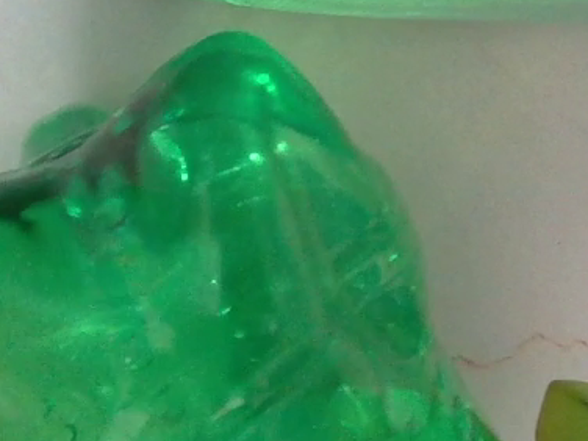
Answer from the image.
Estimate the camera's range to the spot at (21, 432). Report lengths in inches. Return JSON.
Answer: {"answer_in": 2.4}
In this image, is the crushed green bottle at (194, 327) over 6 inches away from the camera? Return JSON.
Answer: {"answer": false}
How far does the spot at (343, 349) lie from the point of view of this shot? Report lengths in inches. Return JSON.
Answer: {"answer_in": 2.8}
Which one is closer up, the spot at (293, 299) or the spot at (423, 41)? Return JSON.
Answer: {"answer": "spot at (293, 299)"}
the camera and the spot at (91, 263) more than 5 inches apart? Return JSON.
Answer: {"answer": false}
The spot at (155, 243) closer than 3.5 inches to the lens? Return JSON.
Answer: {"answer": true}
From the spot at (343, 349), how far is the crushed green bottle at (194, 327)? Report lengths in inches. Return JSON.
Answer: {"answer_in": 0.7}
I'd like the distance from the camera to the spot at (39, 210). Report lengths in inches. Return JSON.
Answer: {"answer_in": 2.5}
